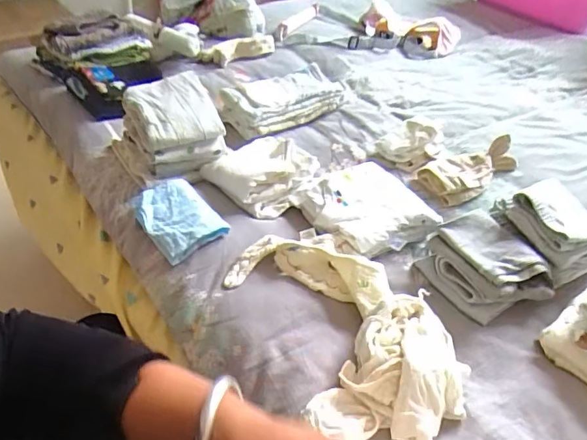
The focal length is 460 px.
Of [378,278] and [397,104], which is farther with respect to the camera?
[397,104]

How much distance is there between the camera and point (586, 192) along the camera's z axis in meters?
0.781

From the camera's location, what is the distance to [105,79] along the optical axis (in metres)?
0.820

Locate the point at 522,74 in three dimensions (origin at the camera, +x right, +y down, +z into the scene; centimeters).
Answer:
(65.0, -41.4, 130.7)

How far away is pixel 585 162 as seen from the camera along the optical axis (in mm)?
869

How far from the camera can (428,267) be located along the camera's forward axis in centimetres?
62.3

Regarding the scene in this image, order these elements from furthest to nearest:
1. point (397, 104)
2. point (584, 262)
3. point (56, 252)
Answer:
point (397, 104) > point (56, 252) > point (584, 262)

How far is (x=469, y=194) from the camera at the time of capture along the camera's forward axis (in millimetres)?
734

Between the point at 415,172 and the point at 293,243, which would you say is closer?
the point at 293,243

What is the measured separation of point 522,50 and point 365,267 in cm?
125.4

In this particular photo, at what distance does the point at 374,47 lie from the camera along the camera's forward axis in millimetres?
1227

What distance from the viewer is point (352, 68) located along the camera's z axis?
1073 millimetres

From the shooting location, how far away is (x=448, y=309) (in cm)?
59.6

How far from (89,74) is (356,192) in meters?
0.528

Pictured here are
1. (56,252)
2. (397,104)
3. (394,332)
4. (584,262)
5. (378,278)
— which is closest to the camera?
(394,332)

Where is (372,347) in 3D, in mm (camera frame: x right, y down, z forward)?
(82, 133, 479)

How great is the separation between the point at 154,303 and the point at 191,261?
0.230ft

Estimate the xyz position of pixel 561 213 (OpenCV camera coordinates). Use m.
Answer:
(0.375, -0.009, 0.645)

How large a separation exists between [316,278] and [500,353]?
0.234m

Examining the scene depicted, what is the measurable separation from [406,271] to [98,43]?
2.585ft

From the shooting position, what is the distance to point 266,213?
2.171 feet

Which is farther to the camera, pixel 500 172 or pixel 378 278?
pixel 500 172

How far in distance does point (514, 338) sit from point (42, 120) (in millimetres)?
835
